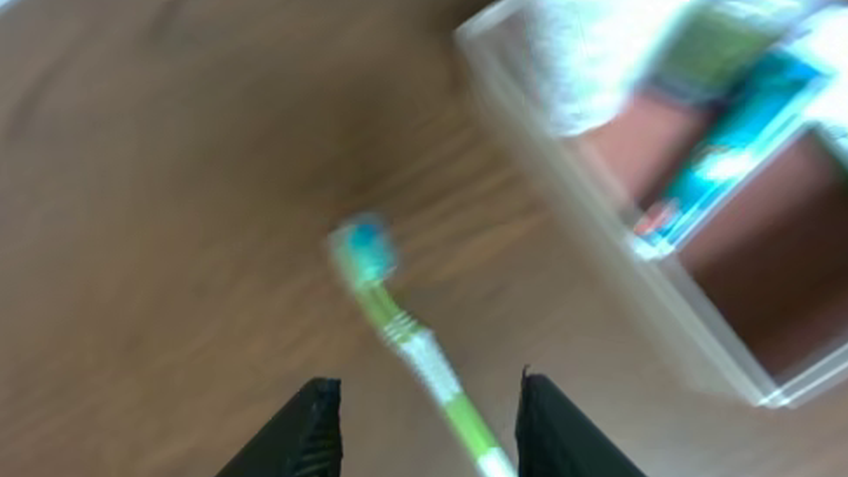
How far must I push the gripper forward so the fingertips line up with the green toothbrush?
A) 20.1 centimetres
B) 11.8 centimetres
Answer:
A
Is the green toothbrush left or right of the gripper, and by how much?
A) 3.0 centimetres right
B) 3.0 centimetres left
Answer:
B
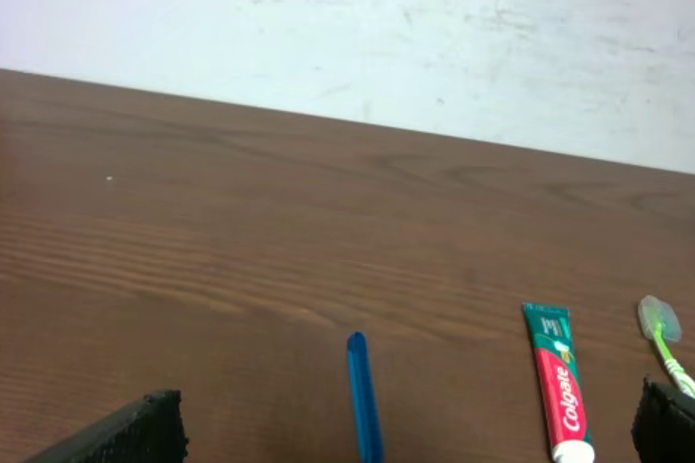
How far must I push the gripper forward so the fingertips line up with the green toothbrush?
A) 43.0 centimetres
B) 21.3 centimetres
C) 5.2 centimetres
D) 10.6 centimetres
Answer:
B
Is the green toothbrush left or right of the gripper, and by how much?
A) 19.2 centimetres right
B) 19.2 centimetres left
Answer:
A
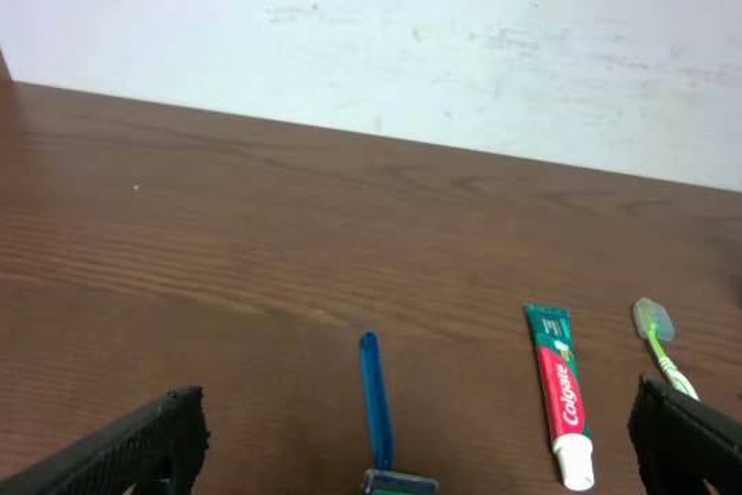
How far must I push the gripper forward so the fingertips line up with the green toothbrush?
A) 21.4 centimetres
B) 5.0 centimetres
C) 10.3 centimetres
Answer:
A
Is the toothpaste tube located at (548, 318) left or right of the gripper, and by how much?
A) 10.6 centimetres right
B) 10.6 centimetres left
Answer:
A
